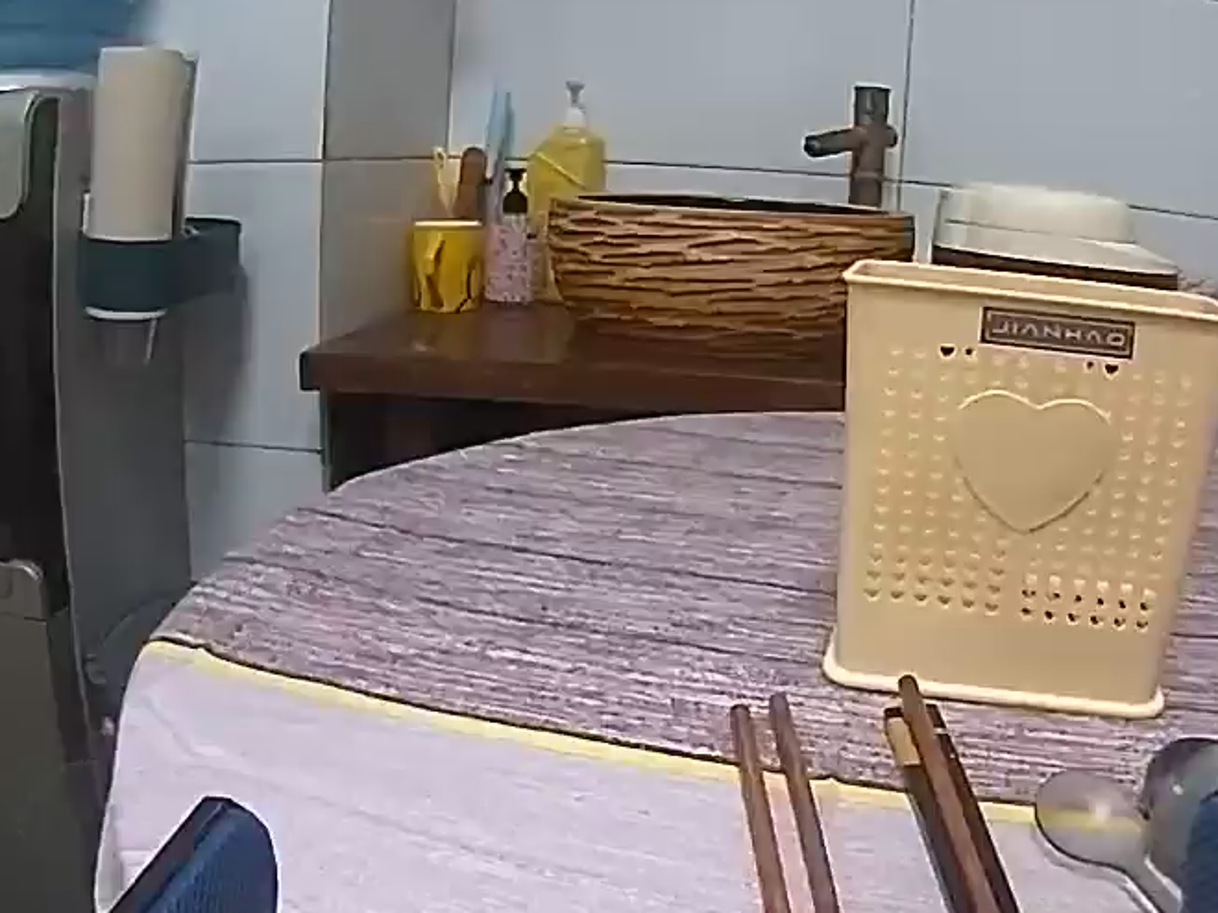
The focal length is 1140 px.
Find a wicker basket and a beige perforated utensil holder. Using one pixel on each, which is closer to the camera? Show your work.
Wicker basket: at (690, 265), depth ≈ 102.5 cm
Beige perforated utensil holder: at (1028, 424), depth ≈ 38.3 cm
Comparison: 38.3 < 102.5
Closer to the camera: beige perforated utensil holder
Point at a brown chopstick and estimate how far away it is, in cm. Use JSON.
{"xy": [742, 732], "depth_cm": 37.7}
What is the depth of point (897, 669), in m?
0.42
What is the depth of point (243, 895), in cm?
9.4
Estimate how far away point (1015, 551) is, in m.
0.40
